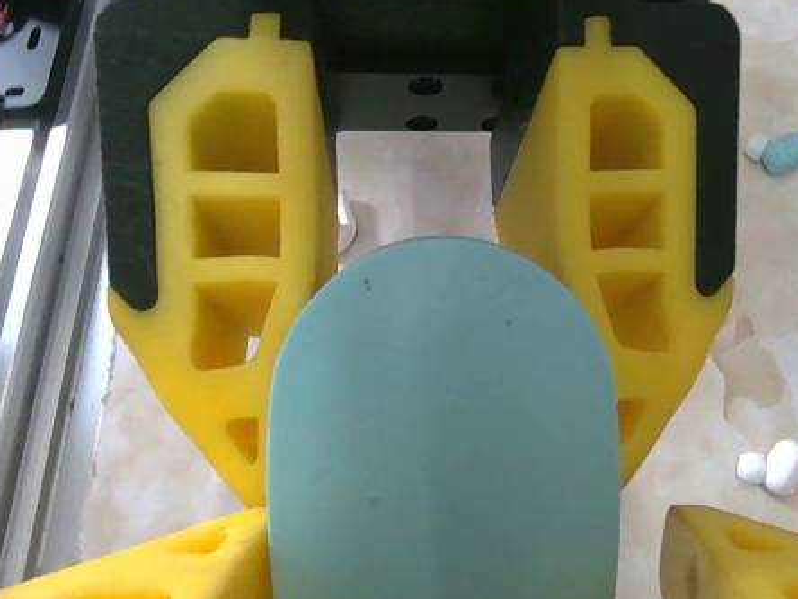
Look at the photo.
- Operator question: how far should I jog the arm left/right and up/down to center on the case at x=439, y=468? (Unit: cm)
- 0.5 cm to the left / 1.9 cm up
- how far ahead along the gripper direction is the pale blue earbud at x=780, y=153
(Unit: cm)
- 23.9 cm
